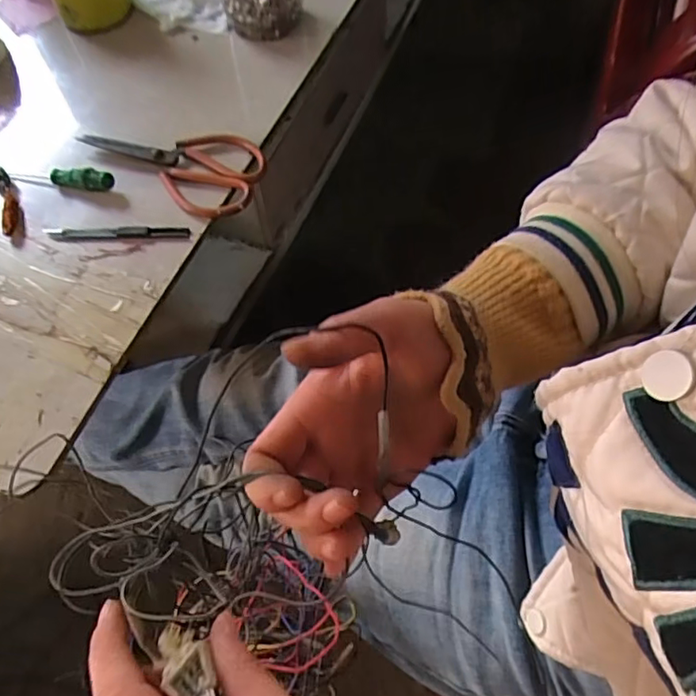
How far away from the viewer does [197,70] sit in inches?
25.37

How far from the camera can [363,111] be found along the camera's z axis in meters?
1.223

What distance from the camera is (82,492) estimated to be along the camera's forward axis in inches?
33.89

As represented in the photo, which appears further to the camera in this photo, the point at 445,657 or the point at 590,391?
the point at 445,657

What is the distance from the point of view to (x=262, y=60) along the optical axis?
65.2 centimetres

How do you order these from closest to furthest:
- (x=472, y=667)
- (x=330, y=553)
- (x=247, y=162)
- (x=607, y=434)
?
(x=607, y=434)
(x=330, y=553)
(x=472, y=667)
(x=247, y=162)

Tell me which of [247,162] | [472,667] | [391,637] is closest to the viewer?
[472,667]

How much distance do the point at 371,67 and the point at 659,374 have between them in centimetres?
114.6

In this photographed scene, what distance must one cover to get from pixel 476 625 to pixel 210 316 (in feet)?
2.030

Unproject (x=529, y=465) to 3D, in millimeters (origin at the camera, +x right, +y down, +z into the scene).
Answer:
(141, 92, 439)

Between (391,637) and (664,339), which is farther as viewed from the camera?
(391,637)

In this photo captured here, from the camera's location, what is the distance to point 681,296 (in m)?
0.295

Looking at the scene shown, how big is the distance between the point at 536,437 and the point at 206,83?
528 mm

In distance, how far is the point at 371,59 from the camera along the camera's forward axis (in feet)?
3.685

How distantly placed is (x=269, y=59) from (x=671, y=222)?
508 millimetres

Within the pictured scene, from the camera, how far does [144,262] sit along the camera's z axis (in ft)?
1.753

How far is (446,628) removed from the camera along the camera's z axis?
1.457ft

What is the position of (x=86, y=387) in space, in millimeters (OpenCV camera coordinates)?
(-224, 34, 483)

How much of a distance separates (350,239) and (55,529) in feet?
2.489

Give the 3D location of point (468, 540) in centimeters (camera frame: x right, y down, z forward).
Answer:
(9.6, 15.3, 44.7)

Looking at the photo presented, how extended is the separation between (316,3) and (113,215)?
527 millimetres

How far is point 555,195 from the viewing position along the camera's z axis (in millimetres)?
328

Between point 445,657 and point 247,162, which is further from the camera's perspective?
point 247,162
